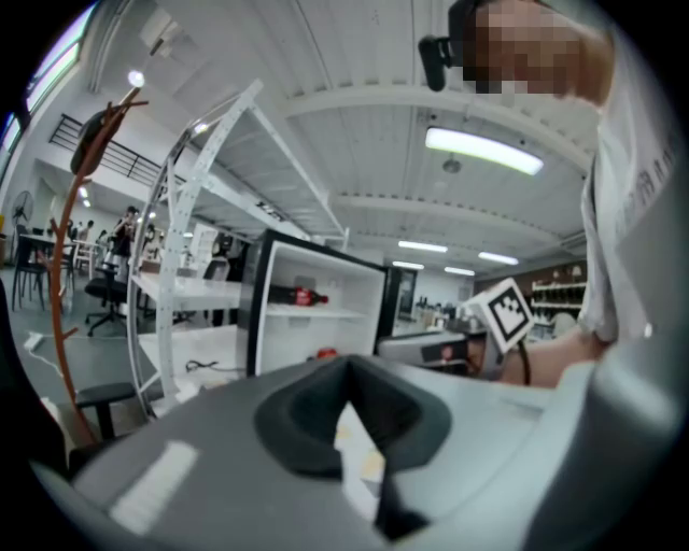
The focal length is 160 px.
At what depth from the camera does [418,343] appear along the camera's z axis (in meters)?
0.155

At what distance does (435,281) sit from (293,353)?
6.117 m

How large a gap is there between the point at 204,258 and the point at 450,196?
588.0 cm

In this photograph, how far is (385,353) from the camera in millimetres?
163

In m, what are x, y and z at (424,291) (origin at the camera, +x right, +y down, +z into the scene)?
(2.874, 0.572, 5.590)

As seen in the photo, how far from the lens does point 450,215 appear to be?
2.496 meters

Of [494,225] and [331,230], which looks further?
[494,225]

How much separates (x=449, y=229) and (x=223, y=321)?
451.9cm

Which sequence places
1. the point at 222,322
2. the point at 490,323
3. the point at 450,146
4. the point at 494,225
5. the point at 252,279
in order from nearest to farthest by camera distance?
the point at 490,323 < the point at 252,279 < the point at 450,146 < the point at 222,322 < the point at 494,225

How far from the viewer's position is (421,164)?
5.740 feet

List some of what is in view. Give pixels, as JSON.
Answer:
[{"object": "brown coat stand", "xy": [57, 285]}]

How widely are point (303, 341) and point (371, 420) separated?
56.3cm

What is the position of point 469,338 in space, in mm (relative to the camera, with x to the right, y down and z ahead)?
(140, 71, 151)

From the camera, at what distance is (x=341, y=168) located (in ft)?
7.031

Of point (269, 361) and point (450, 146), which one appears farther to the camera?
point (450, 146)

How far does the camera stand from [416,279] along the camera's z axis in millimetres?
5672

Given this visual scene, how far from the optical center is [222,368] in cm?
47.4

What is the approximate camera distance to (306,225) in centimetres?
199.4
